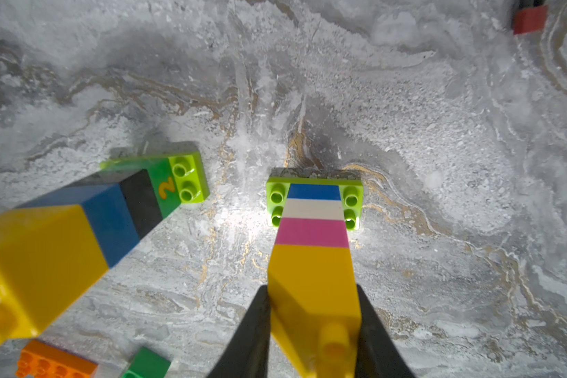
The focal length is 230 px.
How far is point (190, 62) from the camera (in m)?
0.138
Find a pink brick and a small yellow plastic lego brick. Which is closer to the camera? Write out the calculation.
Pink brick: pixel (305, 232), depth ≈ 10.4 cm
Small yellow plastic lego brick: pixel (48, 259), depth ≈ 8.1 cm
Depths: 8.1 < 10.4
Closer: small yellow plastic lego brick
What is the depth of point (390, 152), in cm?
15.2
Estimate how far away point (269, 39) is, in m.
0.133
